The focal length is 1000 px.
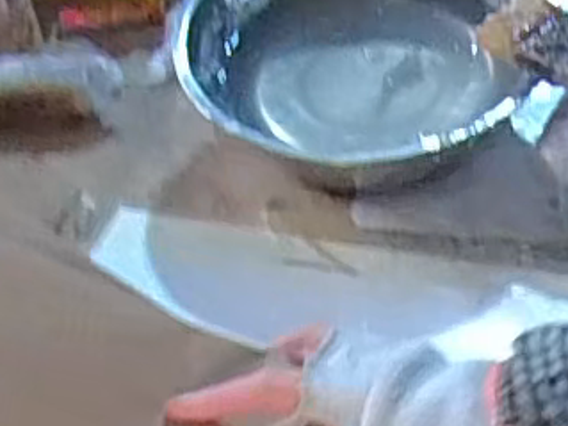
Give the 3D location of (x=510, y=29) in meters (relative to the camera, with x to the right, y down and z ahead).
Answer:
(0.131, -0.107, 0.564)

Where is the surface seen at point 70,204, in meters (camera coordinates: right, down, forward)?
(-0.133, -0.006, 0.654)

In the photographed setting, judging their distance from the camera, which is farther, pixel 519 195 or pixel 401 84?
pixel 401 84

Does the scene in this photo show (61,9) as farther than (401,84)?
Yes

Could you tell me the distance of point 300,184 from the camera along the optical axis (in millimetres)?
624

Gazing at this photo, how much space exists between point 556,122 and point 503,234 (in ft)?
0.234

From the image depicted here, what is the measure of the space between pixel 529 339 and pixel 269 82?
29.7 cm

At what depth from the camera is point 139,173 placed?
671 millimetres

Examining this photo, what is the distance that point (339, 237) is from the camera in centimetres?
59.3

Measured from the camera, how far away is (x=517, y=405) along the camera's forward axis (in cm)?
38.7

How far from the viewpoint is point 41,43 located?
0.802 meters

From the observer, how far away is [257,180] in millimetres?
636

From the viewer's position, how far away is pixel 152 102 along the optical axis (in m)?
0.714

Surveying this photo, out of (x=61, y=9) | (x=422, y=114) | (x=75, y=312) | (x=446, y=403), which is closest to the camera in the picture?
(x=446, y=403)

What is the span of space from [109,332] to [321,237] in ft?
0.539

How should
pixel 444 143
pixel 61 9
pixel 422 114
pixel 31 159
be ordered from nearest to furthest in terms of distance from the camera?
pixel 444 143, pixel 422 114, pixel 31 159, pixel 61 9

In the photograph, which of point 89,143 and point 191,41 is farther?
point 89,143

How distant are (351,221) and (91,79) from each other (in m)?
0.229

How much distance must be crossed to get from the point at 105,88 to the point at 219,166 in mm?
118

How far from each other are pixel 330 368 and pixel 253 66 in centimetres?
26.9

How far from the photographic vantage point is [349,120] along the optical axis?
0.623 m

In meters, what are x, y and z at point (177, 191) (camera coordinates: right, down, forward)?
(-0.068, -0.014, 0.654)

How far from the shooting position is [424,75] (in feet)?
2.098
